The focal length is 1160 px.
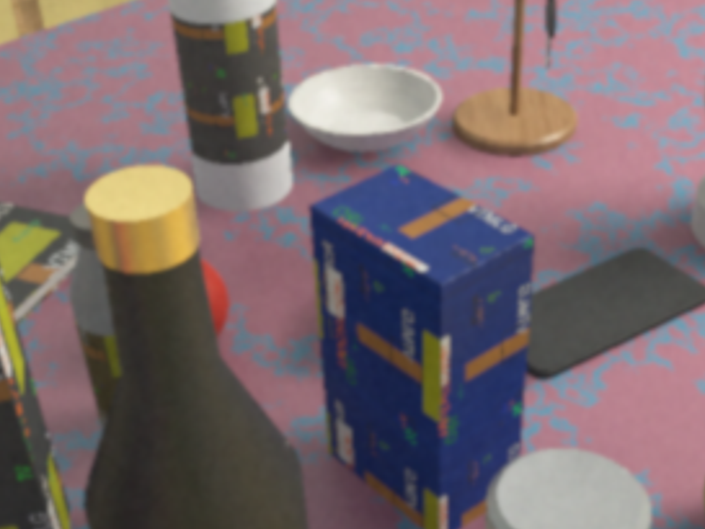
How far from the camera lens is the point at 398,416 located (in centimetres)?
58.9

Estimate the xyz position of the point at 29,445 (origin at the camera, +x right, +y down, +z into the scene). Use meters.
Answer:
(-0.153, 0.085, 0.538)

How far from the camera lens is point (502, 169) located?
935 mm

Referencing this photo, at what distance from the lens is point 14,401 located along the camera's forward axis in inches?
20.34

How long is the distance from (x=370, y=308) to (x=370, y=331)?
0.015 metres

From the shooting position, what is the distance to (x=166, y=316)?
1.099ft

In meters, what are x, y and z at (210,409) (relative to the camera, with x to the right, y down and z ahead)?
(-0.044, 0.045, 0.356)

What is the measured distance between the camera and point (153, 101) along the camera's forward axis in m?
1.067

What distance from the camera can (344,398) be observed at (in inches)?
24.68

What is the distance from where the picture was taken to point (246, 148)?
0.873 meters

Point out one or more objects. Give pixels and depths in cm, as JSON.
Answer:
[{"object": "phone", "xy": [605, 310], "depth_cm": 76.0}, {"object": "bowl", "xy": [365, 107], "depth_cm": 102.2}]

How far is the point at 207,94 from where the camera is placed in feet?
2.788
